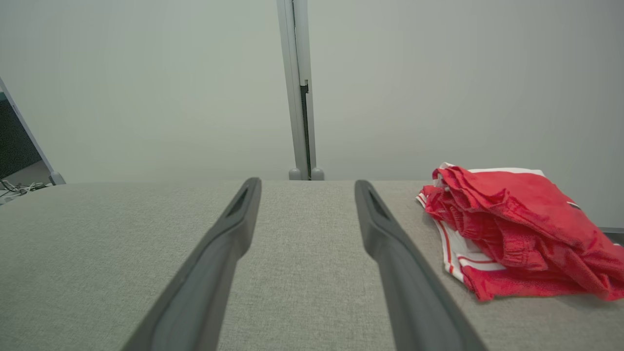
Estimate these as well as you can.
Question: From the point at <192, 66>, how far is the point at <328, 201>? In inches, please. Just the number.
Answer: 21.8

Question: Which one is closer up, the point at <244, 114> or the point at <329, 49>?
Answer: point at <329, 49>

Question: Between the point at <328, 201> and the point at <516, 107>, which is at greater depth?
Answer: point at <516, 107>

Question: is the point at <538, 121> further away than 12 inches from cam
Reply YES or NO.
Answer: YES

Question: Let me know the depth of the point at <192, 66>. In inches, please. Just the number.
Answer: 25.5

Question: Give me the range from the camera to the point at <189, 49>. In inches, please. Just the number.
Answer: 24.7

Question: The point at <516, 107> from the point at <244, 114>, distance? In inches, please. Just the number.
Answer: 27.8

